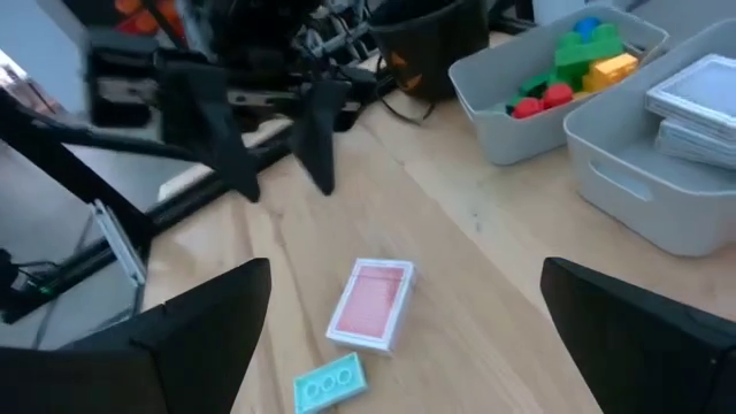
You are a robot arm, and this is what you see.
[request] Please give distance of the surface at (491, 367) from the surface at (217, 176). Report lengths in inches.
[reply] 22.2 inches
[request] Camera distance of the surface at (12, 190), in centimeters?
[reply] 387.4 centimeters
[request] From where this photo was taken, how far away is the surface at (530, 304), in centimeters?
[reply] 31.2 centimeters
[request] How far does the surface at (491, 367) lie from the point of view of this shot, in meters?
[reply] 0.291 meters
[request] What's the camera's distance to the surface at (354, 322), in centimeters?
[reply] 34.8 centimeters
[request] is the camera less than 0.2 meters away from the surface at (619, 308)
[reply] yes
